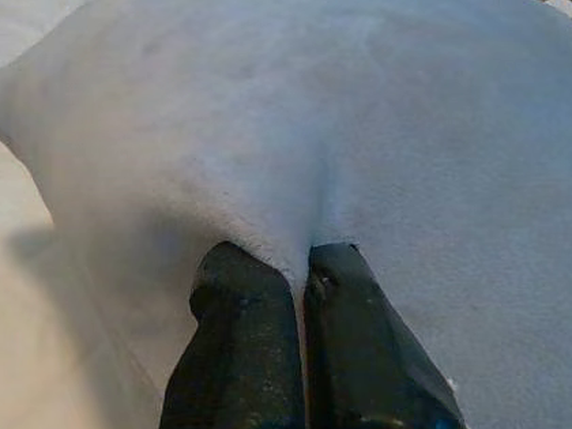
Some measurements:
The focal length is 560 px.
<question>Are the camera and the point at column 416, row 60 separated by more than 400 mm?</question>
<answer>no</answer>
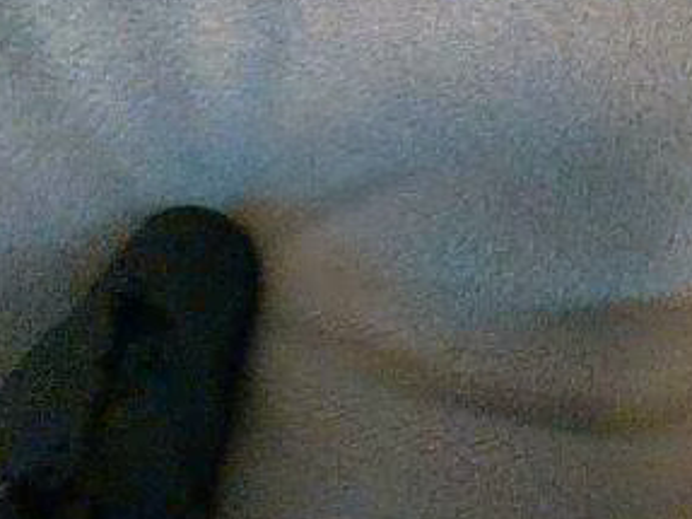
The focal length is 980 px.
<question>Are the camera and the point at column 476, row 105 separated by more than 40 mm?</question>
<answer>yes</answer>
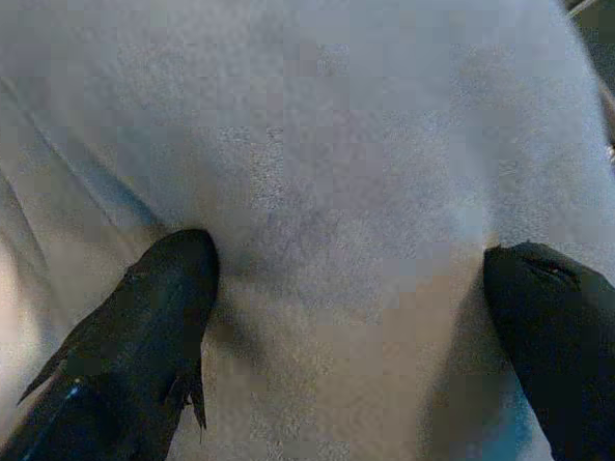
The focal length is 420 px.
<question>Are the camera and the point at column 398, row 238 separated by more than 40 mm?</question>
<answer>yes</answer>
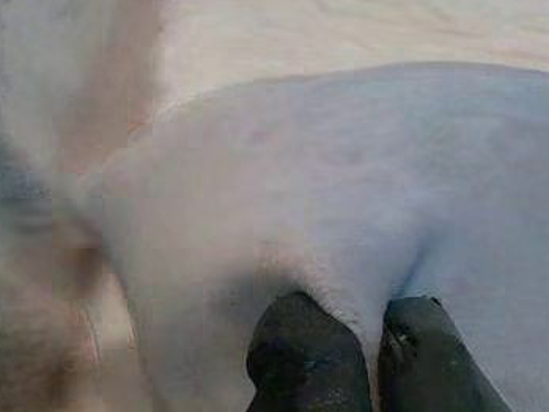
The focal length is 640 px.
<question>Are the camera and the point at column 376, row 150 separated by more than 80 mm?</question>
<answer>yes</answer>
